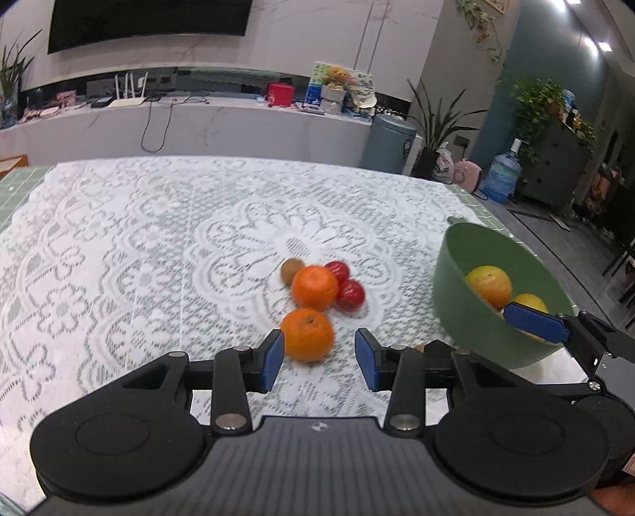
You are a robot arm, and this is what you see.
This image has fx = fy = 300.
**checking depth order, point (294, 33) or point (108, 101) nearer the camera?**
Point (108, 101).

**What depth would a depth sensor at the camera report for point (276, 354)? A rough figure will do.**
129 mm.

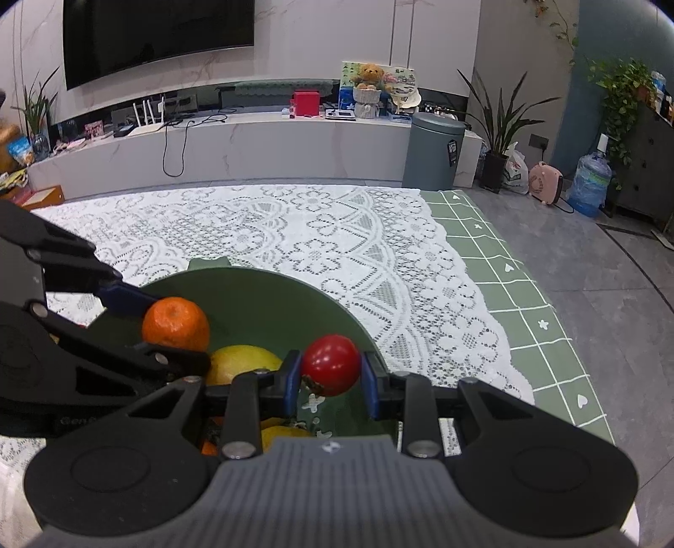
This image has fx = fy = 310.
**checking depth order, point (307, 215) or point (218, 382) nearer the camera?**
Point (218, 382).

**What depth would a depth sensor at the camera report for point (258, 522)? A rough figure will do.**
36 mm.

